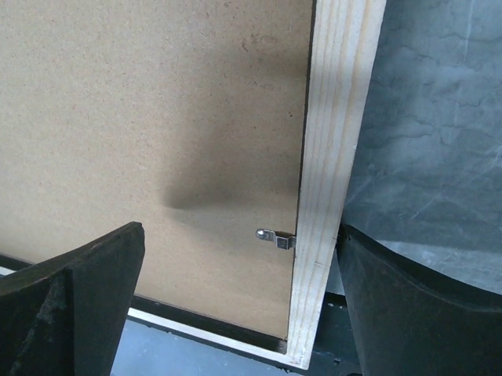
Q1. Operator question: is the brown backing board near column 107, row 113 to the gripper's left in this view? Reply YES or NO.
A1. YES

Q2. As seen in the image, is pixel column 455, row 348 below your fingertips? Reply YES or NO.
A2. YES

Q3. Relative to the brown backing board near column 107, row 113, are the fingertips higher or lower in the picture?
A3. lower

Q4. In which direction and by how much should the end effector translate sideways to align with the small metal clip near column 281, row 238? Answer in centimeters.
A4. right: 2

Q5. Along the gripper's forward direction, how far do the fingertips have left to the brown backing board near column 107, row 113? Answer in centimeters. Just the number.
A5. 3

